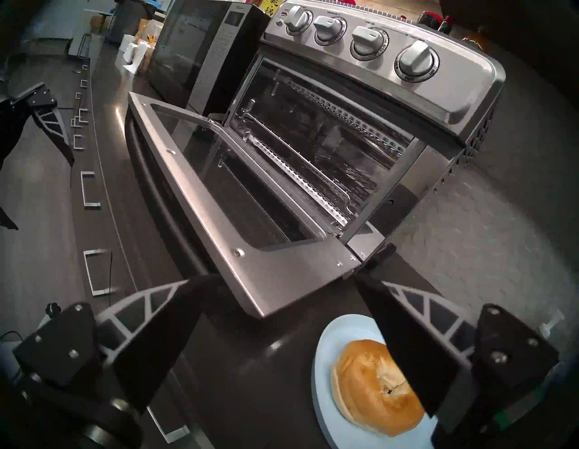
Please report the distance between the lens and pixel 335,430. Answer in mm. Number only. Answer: 150
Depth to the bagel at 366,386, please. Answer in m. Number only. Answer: 0.164
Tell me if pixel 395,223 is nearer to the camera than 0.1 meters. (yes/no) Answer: no
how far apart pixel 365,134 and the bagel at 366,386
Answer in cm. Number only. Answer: 28.4
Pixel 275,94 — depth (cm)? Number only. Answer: 37.6
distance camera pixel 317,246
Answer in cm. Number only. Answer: 24.4
